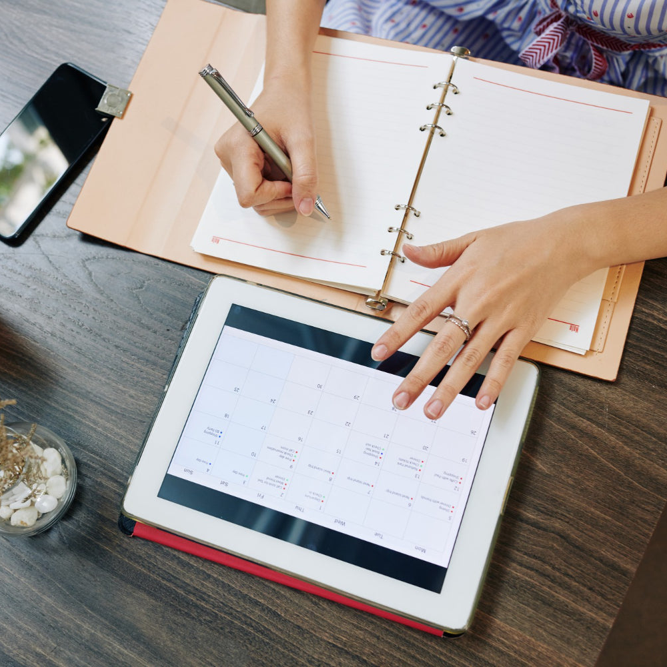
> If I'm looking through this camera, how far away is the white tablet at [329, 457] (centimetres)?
47.0 centimetres
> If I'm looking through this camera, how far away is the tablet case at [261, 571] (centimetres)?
48.0 centimetres
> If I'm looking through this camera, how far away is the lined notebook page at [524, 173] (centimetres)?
51.7 centimetres
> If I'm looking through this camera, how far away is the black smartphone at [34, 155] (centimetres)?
56.7 centimetres
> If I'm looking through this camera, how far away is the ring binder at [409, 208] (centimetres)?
50.9 centimetres
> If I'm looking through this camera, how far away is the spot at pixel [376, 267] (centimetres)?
50.3 centimetres
